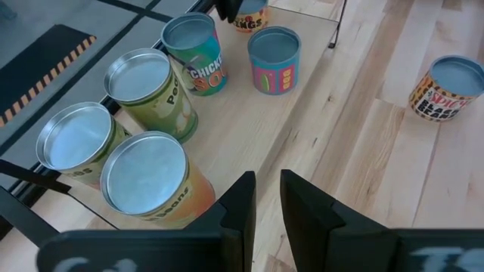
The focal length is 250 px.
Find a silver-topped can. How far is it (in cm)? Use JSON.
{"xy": [83, 133], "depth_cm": 21.8}
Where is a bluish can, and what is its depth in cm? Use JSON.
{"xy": [274, 44], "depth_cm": 30.2}
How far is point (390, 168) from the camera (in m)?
0.309
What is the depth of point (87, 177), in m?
0.216
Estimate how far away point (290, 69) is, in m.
0.295
